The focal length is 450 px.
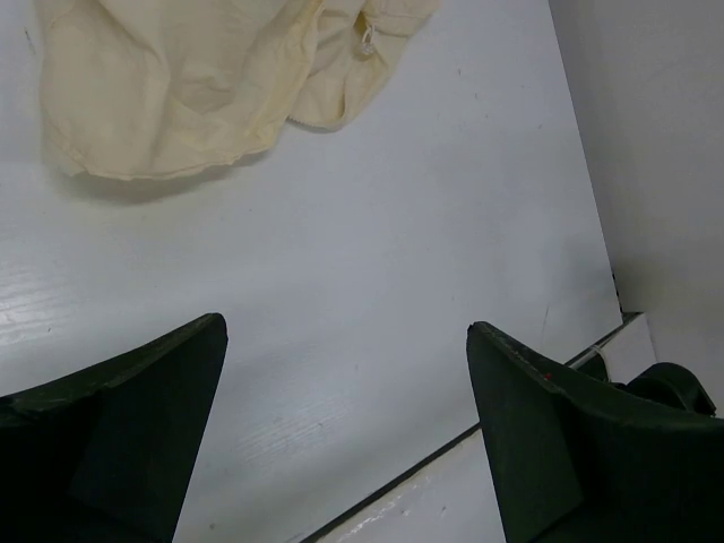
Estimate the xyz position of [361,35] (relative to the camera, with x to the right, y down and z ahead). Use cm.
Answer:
(-0.1, -23.0, 42.3)

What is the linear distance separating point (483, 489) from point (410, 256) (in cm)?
25.7

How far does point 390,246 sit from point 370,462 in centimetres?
19.8

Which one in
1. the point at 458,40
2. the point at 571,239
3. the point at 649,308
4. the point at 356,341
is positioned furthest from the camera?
the point at 649,308

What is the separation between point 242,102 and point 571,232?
20.75 inches

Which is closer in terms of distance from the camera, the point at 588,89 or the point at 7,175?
the point at 7,175

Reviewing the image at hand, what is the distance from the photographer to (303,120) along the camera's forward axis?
1.249 ft

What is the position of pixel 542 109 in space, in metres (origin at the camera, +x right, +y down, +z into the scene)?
(0.270, -0.249, 0.660)

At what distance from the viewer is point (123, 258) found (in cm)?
28.6

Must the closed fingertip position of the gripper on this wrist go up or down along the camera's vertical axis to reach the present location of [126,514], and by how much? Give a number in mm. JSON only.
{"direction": "down", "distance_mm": 32}

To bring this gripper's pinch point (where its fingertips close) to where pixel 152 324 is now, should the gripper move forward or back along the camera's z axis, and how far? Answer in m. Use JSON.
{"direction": "forward", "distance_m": 0.142}

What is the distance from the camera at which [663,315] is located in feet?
2.46

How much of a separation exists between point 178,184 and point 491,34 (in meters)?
0.50

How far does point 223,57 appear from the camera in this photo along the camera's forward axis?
1.002ft

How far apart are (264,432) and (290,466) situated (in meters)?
0.04

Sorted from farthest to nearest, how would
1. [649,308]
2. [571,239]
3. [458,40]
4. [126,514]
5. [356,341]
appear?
1. [649,308]
2. [571,239]
3. [458,40]
4. [356,341]
5. [126,514]

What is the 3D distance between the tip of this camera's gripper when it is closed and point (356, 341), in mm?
247

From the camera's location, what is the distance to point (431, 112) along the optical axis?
0.50 metres

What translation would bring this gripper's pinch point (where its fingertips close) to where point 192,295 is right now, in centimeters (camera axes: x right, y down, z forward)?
(-11.2, -0.3, 16.1)

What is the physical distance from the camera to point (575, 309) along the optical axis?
0.64 m

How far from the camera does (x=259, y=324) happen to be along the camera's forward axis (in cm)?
33.8

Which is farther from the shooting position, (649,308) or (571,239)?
(649,308)

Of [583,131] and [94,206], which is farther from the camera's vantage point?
[583,131]

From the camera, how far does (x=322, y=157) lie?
39.7cm

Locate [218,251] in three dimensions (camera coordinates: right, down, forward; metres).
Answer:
(-0.105, -0.018, 0.326)

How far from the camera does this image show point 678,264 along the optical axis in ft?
2.36

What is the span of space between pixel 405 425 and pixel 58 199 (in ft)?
1.07
